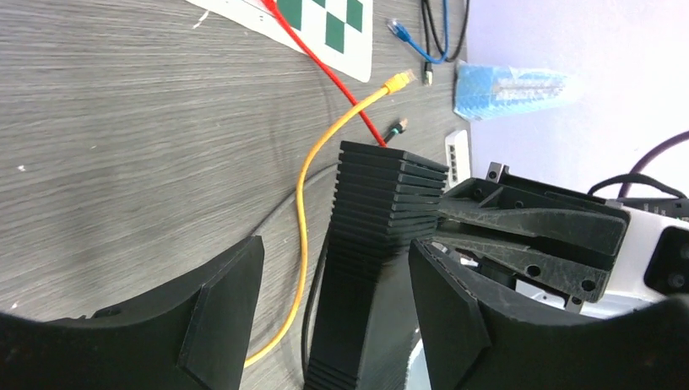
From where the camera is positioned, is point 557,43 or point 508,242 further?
point 557,43

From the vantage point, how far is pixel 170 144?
0.258 metres

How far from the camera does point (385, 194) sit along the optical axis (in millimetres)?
136

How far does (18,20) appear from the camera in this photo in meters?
0.188

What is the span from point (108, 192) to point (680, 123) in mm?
905

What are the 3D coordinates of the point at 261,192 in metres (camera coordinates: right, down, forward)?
(-0.076, -0.002, 0.330)

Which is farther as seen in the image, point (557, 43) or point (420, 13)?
point (557, 43)

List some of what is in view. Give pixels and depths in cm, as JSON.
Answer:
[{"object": "switch", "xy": [380, 213], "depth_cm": 13.7}]

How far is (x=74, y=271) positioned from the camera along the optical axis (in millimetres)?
212

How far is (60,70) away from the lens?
0.203 metres

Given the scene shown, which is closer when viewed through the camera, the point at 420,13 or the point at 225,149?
the point at 225,149

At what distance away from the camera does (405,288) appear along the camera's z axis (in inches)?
6.22

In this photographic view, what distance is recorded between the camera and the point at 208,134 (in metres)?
0.283

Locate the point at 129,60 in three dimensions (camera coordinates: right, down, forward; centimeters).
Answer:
(-13.9, -8.7, 23.3)

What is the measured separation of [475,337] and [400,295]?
8.2cm

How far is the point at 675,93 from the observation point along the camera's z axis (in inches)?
26.37

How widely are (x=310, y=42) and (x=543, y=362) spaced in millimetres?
374

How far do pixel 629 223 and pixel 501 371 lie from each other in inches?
8.53
